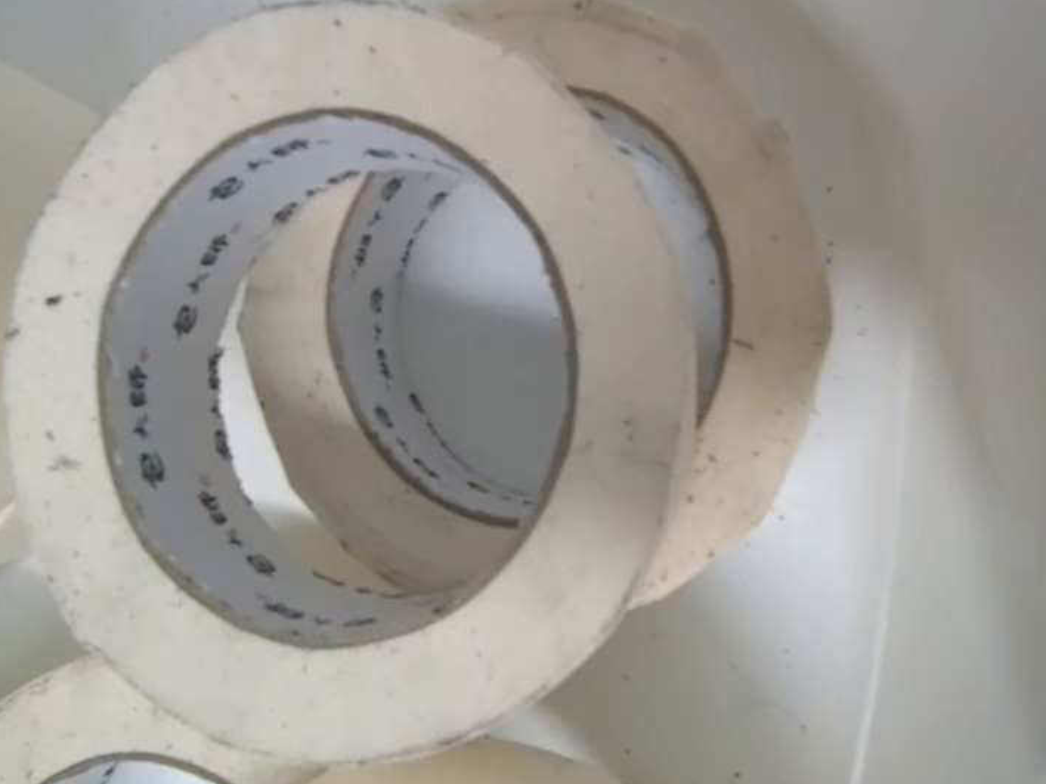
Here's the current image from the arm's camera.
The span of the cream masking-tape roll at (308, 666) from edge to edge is 11.5 cm.
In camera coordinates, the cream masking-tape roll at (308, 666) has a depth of 15.8 cm.
